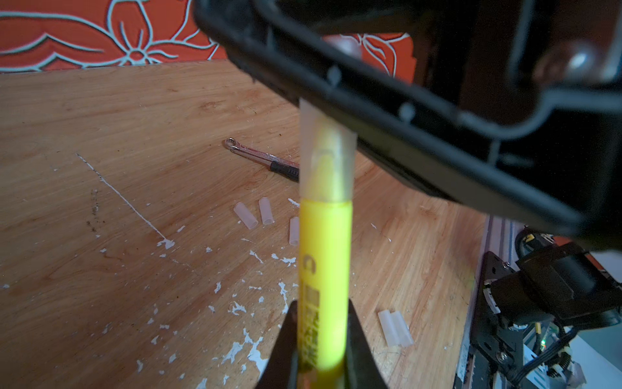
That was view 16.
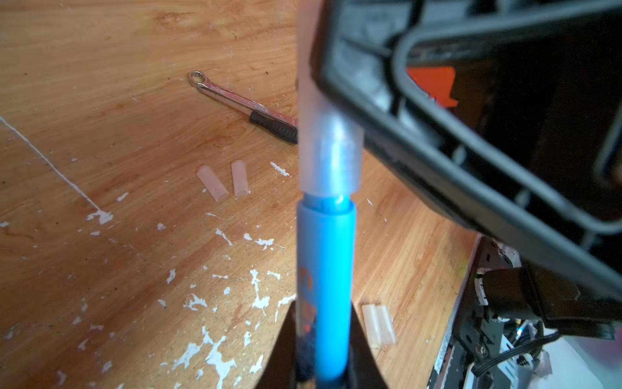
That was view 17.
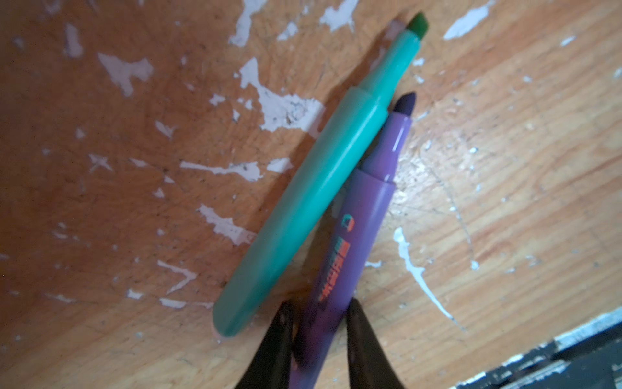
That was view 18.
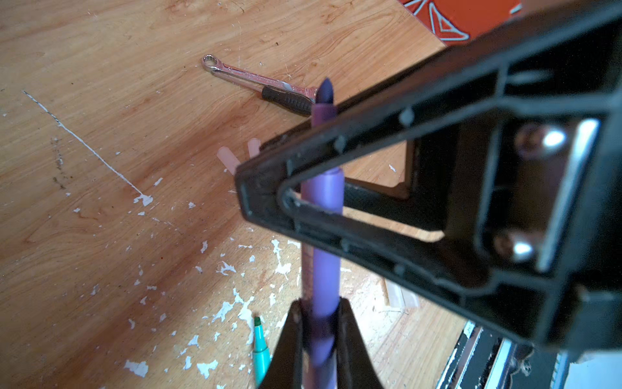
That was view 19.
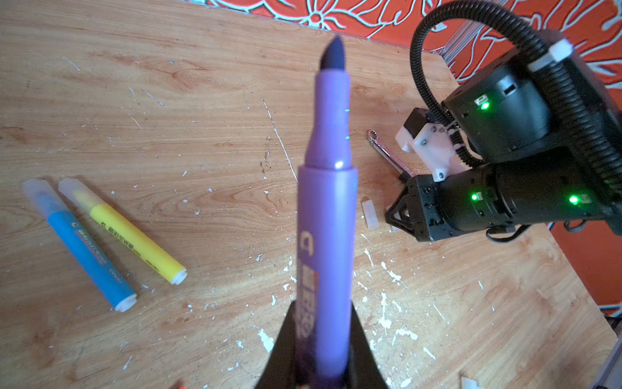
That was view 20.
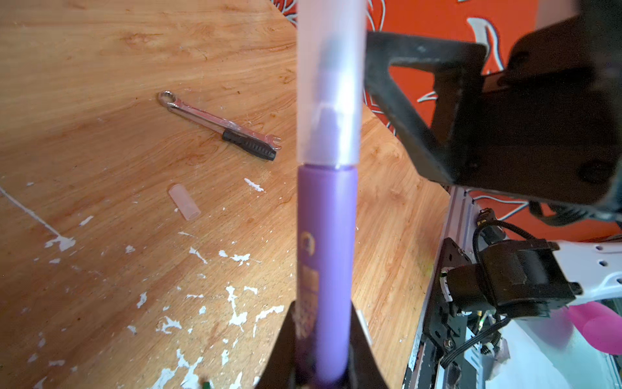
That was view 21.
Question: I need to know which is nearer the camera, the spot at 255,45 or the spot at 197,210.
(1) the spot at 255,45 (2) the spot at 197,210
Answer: 2

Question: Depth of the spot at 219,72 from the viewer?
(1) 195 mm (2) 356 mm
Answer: 2

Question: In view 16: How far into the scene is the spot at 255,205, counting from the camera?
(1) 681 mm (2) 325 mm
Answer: 2

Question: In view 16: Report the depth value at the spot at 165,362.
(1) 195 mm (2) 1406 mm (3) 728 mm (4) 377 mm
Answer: 1

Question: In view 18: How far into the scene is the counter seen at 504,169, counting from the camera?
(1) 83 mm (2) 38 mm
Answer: 1

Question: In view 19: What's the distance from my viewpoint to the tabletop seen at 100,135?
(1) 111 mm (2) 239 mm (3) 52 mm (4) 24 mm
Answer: 2

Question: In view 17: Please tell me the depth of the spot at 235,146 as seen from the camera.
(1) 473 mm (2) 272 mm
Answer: 2

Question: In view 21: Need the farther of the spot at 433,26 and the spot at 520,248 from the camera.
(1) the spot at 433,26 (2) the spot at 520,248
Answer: 1

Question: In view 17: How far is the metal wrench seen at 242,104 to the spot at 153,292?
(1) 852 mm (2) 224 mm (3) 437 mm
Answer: 2

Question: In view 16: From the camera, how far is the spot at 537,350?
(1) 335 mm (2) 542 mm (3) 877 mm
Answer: 1

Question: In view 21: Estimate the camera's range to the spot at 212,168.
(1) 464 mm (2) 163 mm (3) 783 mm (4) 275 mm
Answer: 4

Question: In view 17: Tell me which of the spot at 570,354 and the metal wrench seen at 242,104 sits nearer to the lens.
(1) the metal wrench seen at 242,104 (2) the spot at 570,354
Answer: 1

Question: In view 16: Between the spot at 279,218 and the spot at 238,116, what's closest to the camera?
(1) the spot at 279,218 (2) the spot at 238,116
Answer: 1

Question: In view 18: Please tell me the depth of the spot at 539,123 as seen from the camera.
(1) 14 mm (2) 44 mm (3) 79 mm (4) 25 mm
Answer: 3

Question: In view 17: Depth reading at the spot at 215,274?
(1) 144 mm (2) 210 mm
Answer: 2

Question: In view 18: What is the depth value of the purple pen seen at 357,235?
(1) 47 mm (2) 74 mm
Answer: 2

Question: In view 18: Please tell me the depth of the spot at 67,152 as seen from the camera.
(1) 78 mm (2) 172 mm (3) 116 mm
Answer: 1

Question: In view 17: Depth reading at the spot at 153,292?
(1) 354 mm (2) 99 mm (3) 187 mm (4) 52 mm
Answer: 3

